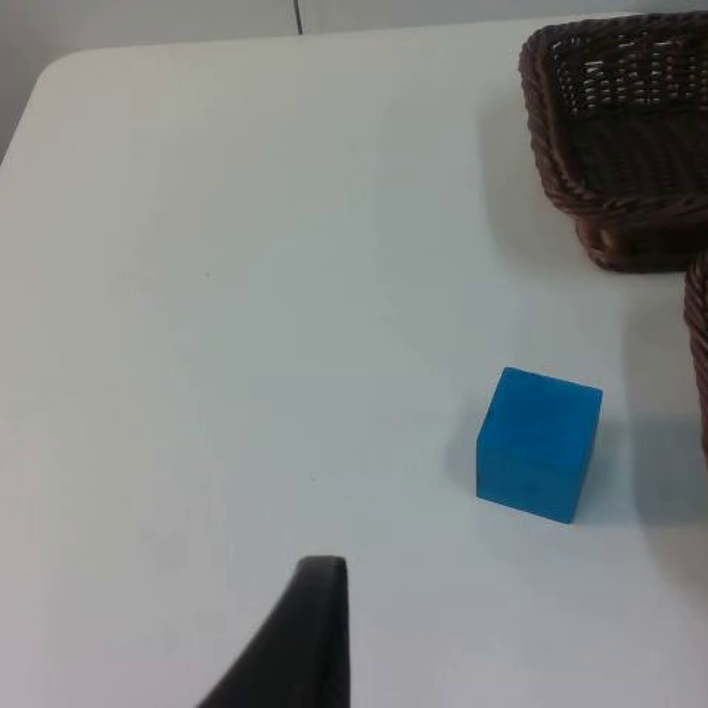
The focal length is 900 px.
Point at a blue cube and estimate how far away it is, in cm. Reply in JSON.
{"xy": [539, 428], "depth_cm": 41.8}
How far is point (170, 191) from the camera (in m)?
0.626
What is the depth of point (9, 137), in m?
0.813
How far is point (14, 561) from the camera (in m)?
0.448
